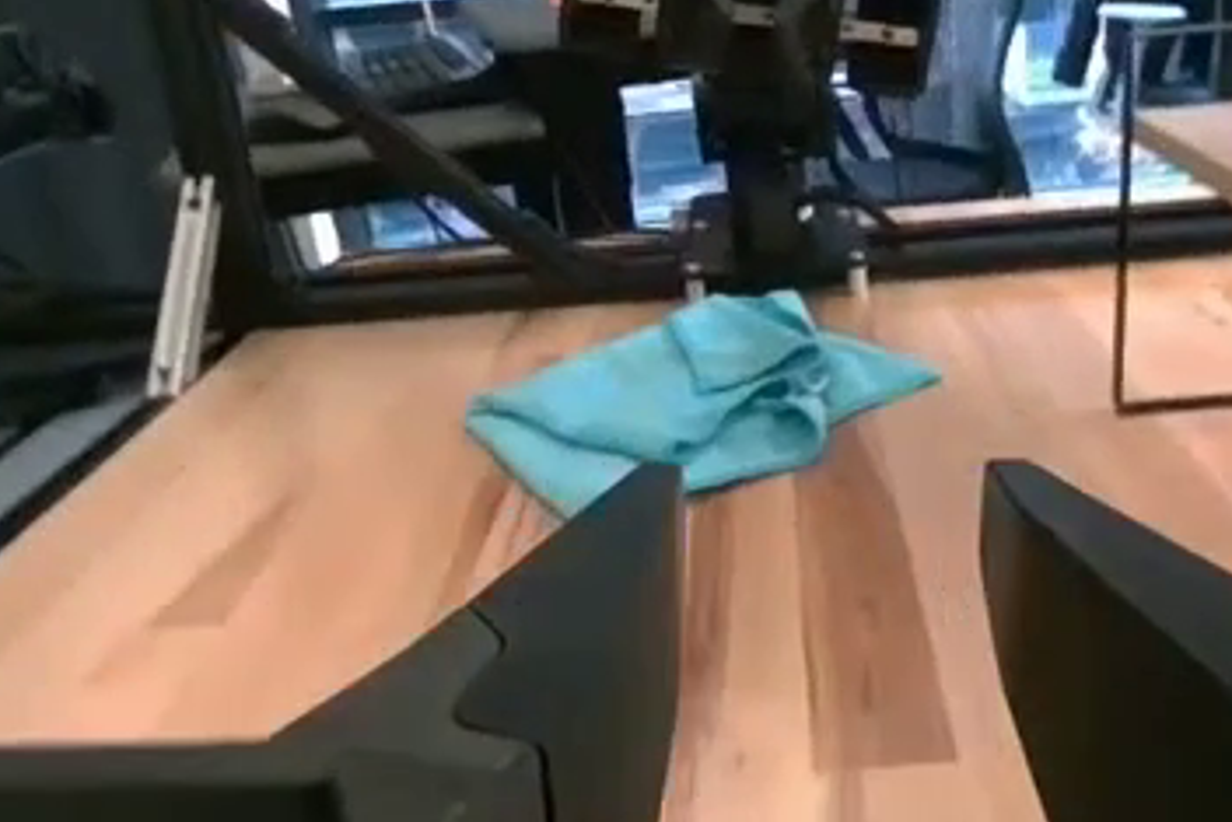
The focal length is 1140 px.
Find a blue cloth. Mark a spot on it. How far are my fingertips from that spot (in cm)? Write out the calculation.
Where the fingertips would meet: pixel (849, 509), depth ≈ 10.9 cm
Blue cloth: pixel (712, 393), depth ≈ 58.7 cm
Forward = object depth - fingertip depth = 58.7 - 10.9 = 47.8 cm
Right of the fingertips ≈ -2.4 cm
Down from the fingertips ≈ 2.2 cm
Total distance = √(forward² + right² + down²) = √(47.8² + (-2.4)² + 2.2²) = 47.9 cm
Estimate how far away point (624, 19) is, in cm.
57.5
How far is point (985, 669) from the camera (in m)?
0.387
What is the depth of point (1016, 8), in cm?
298.4
